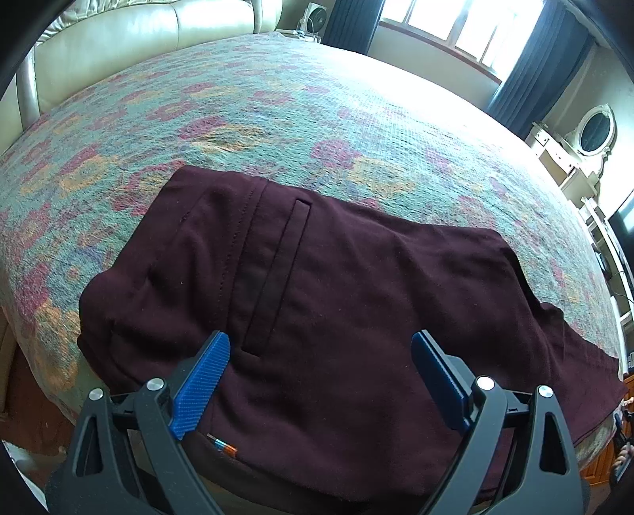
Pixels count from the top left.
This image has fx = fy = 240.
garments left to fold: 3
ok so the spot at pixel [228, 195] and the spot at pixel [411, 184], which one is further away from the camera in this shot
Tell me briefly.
The spot at pixel [411, 184] is the more distant one.
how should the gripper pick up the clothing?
pinch a good bit of the fabric near an edge and lift slowly so it doesn't slip or drag the bed cover along.
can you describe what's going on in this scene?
a dark maroon garment is lying on a bed with a colourful patterned cover, and two gripper jaws are reaching in from the bottom. behind the bed there's a bright window with blue curtains, plus a white dresser with a mirror off to the right.
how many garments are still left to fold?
3 garments
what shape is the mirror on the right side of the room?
it's oval.
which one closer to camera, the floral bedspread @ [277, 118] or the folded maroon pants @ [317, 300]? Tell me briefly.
The folded maroon pants is closer to the camera.
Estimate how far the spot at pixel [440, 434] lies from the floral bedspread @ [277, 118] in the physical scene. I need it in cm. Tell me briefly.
Somewhere around 34 centimetres.
